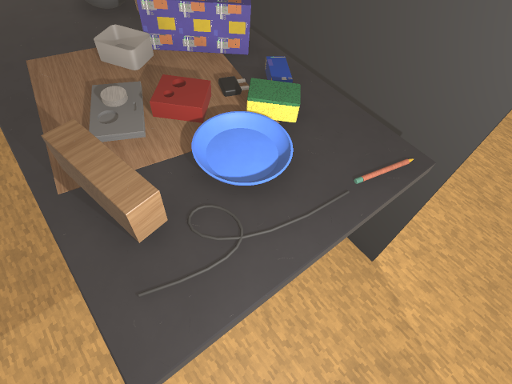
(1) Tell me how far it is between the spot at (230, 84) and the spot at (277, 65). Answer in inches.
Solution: 4.0 in
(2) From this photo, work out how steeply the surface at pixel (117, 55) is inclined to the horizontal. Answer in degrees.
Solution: 90°
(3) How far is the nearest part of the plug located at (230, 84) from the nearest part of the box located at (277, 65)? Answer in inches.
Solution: 1.6 in
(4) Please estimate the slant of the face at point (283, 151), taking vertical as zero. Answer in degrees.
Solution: 47°
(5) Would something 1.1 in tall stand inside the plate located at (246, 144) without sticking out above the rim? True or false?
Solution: false
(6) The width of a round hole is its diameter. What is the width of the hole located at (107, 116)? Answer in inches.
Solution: 1.3 in
